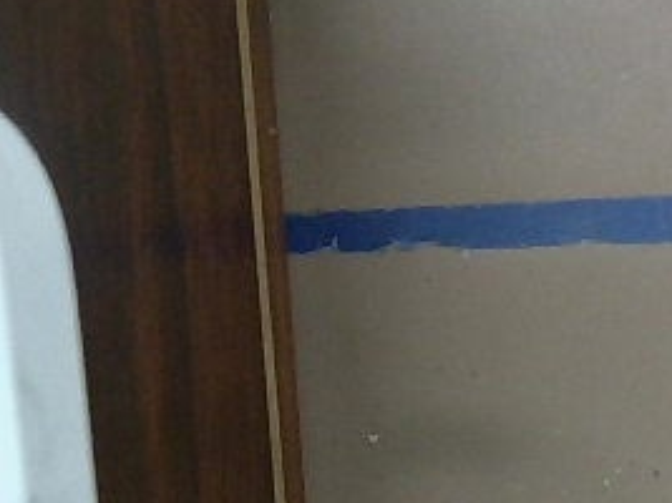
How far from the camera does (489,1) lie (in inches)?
9.97

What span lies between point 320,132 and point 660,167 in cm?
7.6

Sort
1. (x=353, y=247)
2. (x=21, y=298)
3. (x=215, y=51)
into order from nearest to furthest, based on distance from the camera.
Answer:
(x=21, y=298) → (x=215, y=51) → (x=353, y=247)

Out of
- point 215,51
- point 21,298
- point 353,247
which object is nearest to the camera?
point 21,298

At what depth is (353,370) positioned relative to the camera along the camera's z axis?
27.1 cm

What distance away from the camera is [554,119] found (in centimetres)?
25.0

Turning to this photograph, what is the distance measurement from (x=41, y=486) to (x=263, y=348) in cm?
14.5

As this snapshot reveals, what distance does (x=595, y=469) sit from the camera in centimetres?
25.3

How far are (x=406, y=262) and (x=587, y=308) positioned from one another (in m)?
0.042

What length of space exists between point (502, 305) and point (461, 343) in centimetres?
1.3

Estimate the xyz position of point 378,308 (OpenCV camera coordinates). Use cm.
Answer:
(1.0, 1.3, 26.8)

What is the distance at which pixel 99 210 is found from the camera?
202mm

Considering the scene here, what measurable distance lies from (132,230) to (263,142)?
60 mm

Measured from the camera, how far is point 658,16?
0.241m

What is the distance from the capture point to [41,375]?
4.55 inches

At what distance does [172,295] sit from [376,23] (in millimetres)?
81

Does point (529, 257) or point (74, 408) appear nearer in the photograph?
point (74, 408)

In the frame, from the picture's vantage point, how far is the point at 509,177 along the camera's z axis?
0.254m

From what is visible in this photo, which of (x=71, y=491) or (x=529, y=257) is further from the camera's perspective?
(x=529, y=257)

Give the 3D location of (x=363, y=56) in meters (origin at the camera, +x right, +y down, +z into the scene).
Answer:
(0.006, -0.043, 0.264)

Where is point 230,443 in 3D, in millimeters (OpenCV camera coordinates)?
(-22, 41, 243)

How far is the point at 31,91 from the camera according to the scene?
0.185 m

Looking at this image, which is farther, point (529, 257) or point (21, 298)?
point (529, 257)
